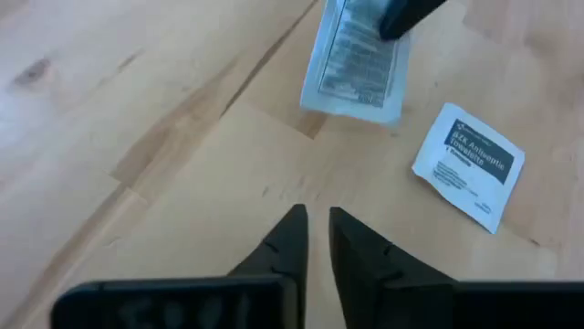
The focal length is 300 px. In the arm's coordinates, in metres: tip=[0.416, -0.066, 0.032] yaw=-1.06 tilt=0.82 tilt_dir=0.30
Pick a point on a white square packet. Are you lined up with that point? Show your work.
White square packet: at (469, 161)
Going straight down, the gripper lands at: (307, 231)
Error right in the image ≈ 0.086 m
Error up in the image ≈ 0.039 m
Image right, in the arm's axes = (cos(yaw), sin(yaw)) = (cos(-1.06), sin(-1.06)) = (0.489, -0.872)
Image up, in the arm's axes = (-sin(yaw), cos(yaw)) = (0.872, 0.489)
Move = error right × image right + error up × image up = 0.086 × (0.489, -0.872) + 0.039 × (0.872, 0.489) = (0.076, -0.056) m
New position = tip + move = (0.416, -0.066) + (0.076, -0.056) = (0.492, -0.122) m
Length of the move = √(0.076² + (-0.056)²) = 0.094 m
Lined up (within 0.02 m)? 0.094 ≥ 0.02, so no
